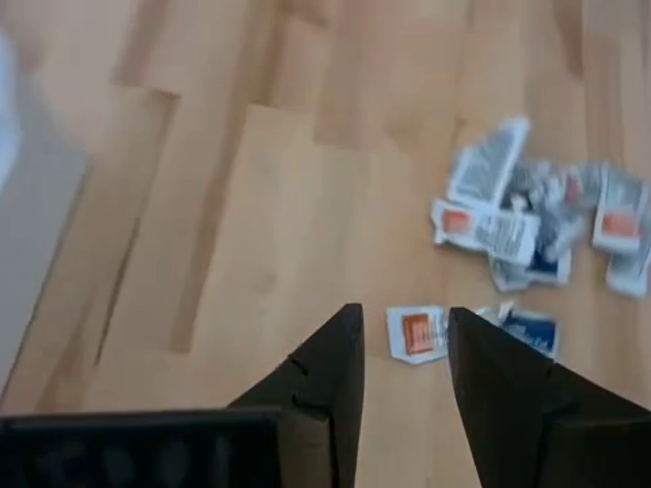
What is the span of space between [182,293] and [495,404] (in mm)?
204

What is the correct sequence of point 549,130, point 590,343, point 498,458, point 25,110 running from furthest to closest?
1. point 549,130
2. point 590,343
3. point 25,110
4. point 498,458

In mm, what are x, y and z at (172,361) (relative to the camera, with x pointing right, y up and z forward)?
(-79, -61, 237)

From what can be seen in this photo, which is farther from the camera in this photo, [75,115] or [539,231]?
[75,115]

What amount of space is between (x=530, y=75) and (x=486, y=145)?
0.078 m

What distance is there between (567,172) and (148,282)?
25.3 cm

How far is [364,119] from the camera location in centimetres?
28.0

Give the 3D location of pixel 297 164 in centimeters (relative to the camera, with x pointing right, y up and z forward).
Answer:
(-1.6, 4.8, 27.1)

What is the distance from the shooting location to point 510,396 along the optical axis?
68 millimetres

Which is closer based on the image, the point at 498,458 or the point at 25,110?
the point at 498,458

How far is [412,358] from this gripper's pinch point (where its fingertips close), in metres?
0.134

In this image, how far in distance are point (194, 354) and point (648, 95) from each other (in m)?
0.340

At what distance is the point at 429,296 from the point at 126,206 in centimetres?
18.0

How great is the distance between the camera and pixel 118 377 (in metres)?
0.235

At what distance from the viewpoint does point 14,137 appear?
0.210m

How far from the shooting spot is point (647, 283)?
0.798 feet

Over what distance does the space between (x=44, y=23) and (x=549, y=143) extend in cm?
33.8

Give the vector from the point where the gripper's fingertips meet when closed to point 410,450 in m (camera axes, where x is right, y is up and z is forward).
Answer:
(0.022, -0.086, 0.113)

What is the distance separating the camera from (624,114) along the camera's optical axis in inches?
11.05

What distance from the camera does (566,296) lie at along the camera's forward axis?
243 millimetres

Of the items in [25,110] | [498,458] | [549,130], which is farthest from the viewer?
[549,130]

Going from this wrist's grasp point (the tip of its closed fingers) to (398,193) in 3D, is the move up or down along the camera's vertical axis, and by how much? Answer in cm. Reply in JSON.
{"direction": "up", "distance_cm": 5.1}

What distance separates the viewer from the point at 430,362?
0.765 feet

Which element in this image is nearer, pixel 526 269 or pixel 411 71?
pixel 526 269

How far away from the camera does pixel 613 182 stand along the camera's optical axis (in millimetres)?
259

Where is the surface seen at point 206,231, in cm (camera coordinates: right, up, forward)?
(-6.7, 0.7, 25.9)

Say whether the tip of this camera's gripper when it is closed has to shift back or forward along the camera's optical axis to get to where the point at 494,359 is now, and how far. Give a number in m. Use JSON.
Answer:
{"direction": "back", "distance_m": 0.034}
